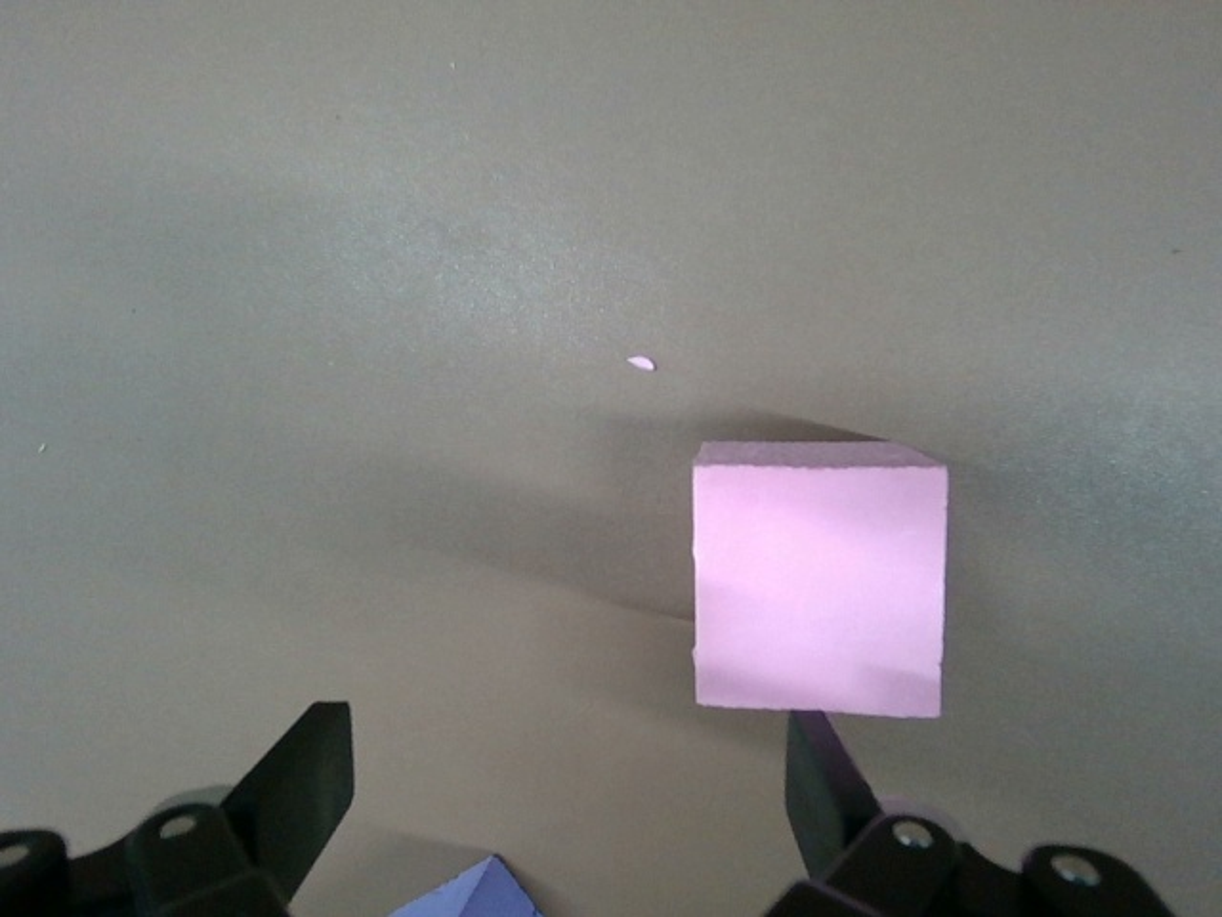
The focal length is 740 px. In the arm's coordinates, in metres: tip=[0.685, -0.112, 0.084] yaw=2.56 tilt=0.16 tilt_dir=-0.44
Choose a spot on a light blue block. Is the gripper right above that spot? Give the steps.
Light blue block: at (485, 889)
Where the gripper would land: (629, 620)
Error right in the picture ≈ -0.051 m
Error up in the picture ≈ -0.096 m
Picture right, in the arm's axes = (cos(yaw), sin(yaw)) = (cos(2.56), sin(2.56)) = (-0.836, 0.549)
Picture up, in the arm's axes = (-sin(yaw), cos(yaw)) = (-0.549, -0.836)
Move = error right · picture right + error up · picture up = -0.051 · (-0.836, 0.549) + (-0.096) · (-0.549, -0.836) = (0.095, 0.052) m
Goal = tip + move = (0.685, -0.112) + (0.095, 0.052) = (0.780, -0.060) m
Distance to move = √(0.095² + 0.052²) = 0.108 m
Lined up (within 0.02 m)? 0.108 ≥ 0.02, so no
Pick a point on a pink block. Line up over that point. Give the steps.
Pink block: at (821, 535)
Where the gripper would land: (629, 620)
Error right in the picture ≈ 0.057 m
Error up in the picture ≈ 0.043 m
Picture right, in the arm's axes = (cos(yaw), sin(yaw)) = (cos(2.56), sin(2.56)) = (-0.836, 0.549)
Picture up, in the arm's axes = (-sin(yaw), cos(yaw)) = (-0.549, -0.836)
Move = error right · picture right + error up · picture up = 0.057 · (-0.836, 0.549) + 0.043 · (-0.549, -0.836) = (-0.071, -0.005) m
Goal = tip + move = (0.685, -0.112) + (-0.071, -0.005) = (0.614, -0.117) m
Distance to move = √((-0.071)² + (-0.005)²) = 0.071 m
Already lined up (within 0.02 m)? 0.071 ≥ 0.02, so no
